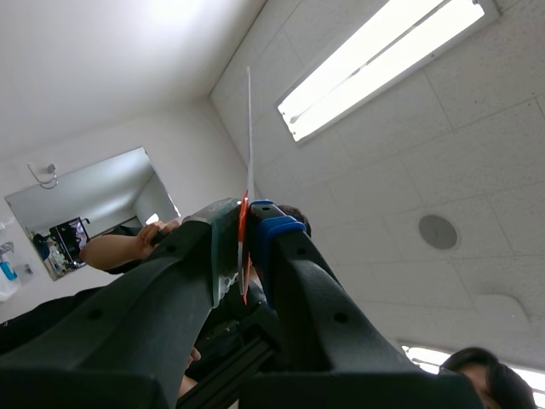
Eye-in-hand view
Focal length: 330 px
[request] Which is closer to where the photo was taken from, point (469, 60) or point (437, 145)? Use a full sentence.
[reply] Point (469, 60) and point (437, 145) differ in depth, and the closer of them is point (469, 60).
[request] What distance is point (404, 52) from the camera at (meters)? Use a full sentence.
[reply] The range from the camera to point (404, 52) is 1.31 meters.
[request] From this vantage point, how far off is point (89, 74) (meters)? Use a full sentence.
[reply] The camera's distance to point (89, 74) comes out to 1.67 meters.
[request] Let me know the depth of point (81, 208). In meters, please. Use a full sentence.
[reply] By my estimate, point (81, 208) is 2.35 meters from the camera.
